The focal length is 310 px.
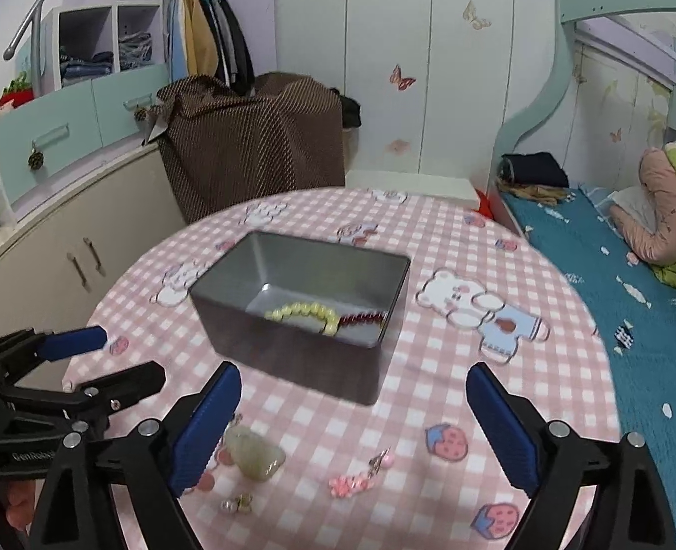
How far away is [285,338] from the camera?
18.3 centimetres

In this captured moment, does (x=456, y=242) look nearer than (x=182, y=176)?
Yes

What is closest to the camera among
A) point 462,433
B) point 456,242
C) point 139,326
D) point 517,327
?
point 462,433

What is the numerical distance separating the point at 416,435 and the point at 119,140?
1113mm

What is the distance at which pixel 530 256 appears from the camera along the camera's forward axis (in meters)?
0.335

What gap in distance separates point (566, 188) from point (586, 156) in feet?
1.245

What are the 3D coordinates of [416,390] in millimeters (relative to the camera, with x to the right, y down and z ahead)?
(57, 84, 207)

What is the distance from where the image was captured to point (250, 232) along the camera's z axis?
26.5 centimetres

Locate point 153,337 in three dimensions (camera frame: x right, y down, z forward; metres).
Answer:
(-0.180, 0.059, 0.256)

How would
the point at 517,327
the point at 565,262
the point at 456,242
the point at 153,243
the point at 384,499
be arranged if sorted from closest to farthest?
the point at 384,499, the point at 517,327, the point at 456,242, the point at 565,262, the point at 153,243

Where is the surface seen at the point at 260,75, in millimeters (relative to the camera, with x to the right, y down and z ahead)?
(-388, -971, 1237)

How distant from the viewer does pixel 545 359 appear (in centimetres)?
21.3

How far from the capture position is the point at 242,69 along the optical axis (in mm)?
1135

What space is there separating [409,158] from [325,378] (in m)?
1.479

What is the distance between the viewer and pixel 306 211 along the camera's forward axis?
446 mm

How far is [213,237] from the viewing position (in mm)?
401

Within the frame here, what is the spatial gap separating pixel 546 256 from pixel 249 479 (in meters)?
0.997

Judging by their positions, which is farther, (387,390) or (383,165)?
(383,165)

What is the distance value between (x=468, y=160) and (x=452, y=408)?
1491 mm

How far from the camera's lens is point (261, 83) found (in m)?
1.206

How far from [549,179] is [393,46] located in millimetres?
939

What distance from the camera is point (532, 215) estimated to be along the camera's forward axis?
3.366 ft

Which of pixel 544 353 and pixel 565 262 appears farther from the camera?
pixel 565 262
